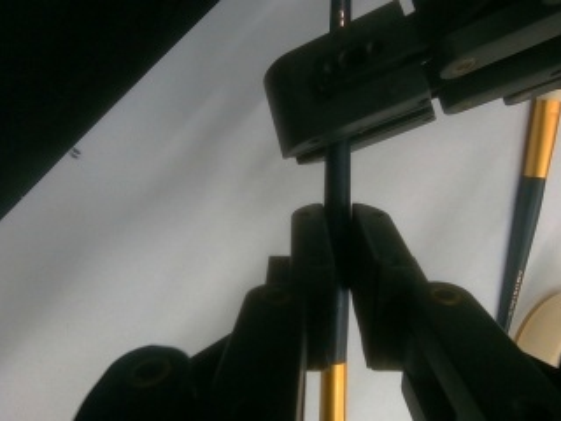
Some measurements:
Q1. If you measured from the camera, would point <344, 267> or point <0, 127> be closer?
A1. That would be point <344, 267>.

Q2. If you measured from the camera, would point <451, 221> or point <323, 114> be closer?
A2. That would be point <323, 114>.

Q3. If you measured from the camera, would point <135, 237> or point <274, 271> be closer?
A3. That would be point <274, 271>.

